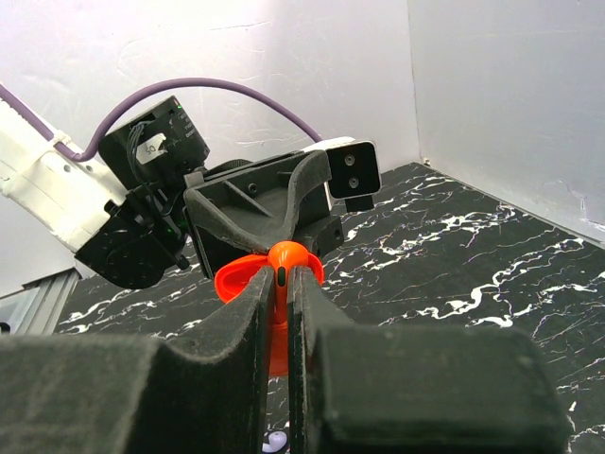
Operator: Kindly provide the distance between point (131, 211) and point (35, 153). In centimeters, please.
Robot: approx. 7.7cm
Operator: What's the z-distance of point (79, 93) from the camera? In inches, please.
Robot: approx. 23.1in
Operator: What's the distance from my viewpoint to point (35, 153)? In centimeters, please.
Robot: approx. 26.9cm
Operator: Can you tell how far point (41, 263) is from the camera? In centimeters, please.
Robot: approx. 67.8cm
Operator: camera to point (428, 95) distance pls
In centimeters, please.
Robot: approx. 71.6cm
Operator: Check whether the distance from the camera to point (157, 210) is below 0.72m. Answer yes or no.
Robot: yes
